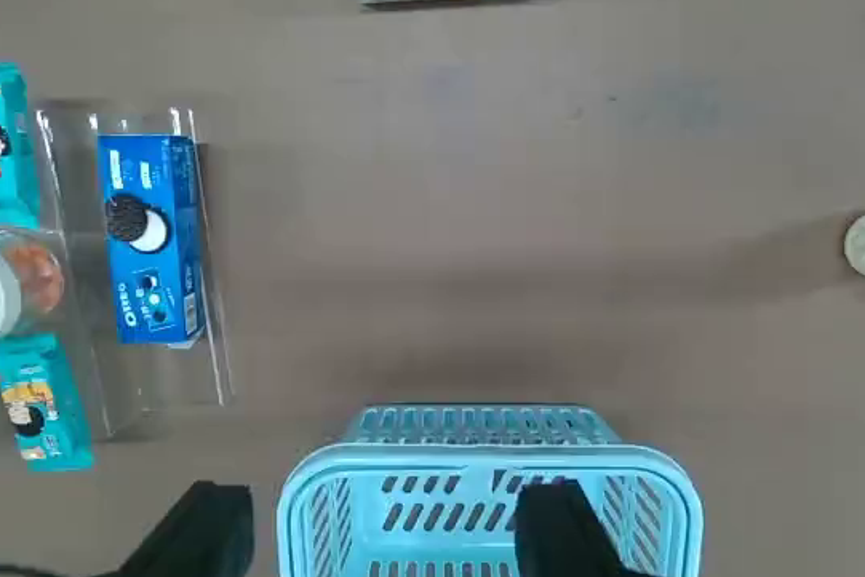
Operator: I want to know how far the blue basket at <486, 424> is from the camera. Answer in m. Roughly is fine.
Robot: From the viewpoint of this photo, the blue basket at <486, 424> is 0.58 m away.
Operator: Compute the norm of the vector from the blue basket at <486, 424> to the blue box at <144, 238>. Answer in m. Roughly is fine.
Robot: Going straight from the blue basket at <486, 424> to the blue box at <144, 238> covers 0.34 m.
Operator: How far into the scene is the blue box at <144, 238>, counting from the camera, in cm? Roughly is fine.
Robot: The depth of the blue box at <144, 238> is 52 cm.
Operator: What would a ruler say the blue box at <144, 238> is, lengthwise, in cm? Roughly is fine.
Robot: The maximum extent of the blue box at <144, 238> is roughly 17 cm.
